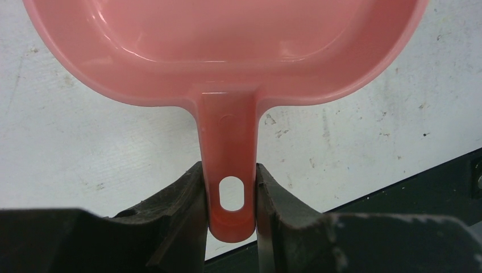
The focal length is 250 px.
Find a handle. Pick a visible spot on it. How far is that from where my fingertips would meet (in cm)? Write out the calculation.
Where the fingertips would meet: at (231, 167), depth ≈ 14.9 cm
Handle: at (226, 115), depth ≈ 10.1 cm
Forward = object depth - fingertip depth = 10.1 - 14.9 = -4.8 cm
Right of the fingertips ≈ 0.0 cm
Down from the fingertips ≈ -2.7 cm
Total distance = sqrt(forward^2 + right^2 + down^2) = sqrt((-4.8)^2 + 0.0^2 + (-2.7)^2) = 5.5 cm
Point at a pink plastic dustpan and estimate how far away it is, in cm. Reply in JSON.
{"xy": [225, 59], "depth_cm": 11.6}
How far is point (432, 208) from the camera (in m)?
0.37
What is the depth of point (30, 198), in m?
0.23
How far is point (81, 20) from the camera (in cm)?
10.2
